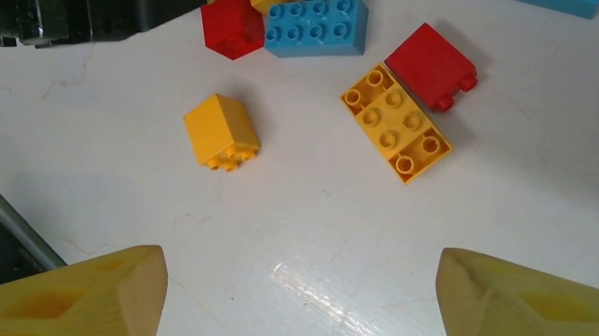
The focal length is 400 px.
- Printed on a clear overhead transparency and flipped over, which side of the small yellow cube at <223, 131> would the red block at <433, 65> show up on, left or right?
- left
- If someone said the small yellow cube at <223, 131> is to the right of the long yellow brick at <397, 123> in this photo, would they be wrong?
- yes
- If a pan meant to centre the red block at <433, 65> went the right way but far too far, which edge of the view would the red block at <433, 65> drift toward, left or right?
- left
